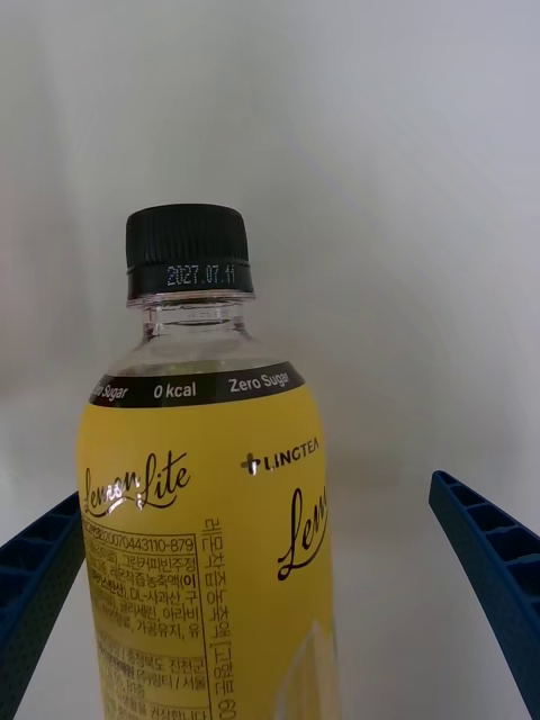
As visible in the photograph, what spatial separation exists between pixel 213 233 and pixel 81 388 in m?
0.080

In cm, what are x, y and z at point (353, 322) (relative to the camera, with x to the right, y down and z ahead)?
(2.8, -1.3, 14.8)

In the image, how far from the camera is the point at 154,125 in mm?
143

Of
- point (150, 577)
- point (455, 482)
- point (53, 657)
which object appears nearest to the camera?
point (150, 577)

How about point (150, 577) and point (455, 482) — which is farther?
point (455, 482)

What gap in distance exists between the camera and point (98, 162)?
0.145m

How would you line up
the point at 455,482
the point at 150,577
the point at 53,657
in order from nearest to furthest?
1. the point at 150,577
2. the point at 455,482
3. the point at 53,657

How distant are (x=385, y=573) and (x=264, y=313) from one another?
101mm

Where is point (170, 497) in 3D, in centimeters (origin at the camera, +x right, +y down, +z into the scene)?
(-1.9, 2.7, 8.7)

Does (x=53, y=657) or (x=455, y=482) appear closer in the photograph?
(x=455, y=482)

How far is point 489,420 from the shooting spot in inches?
5.89

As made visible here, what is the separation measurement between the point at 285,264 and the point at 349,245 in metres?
0.022

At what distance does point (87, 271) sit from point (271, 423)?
92mm

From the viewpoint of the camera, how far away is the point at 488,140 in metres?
0.141

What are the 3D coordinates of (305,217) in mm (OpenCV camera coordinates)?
(12, -47, 145)

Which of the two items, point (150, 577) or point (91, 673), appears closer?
point (150, 577)

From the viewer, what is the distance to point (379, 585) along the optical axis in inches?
6.12

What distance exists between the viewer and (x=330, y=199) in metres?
0.144

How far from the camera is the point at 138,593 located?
89mm

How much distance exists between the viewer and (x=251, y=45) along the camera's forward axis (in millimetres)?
140

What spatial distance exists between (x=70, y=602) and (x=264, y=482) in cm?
11.5

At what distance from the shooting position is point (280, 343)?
0.487 ft

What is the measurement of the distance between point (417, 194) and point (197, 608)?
0.439 feet
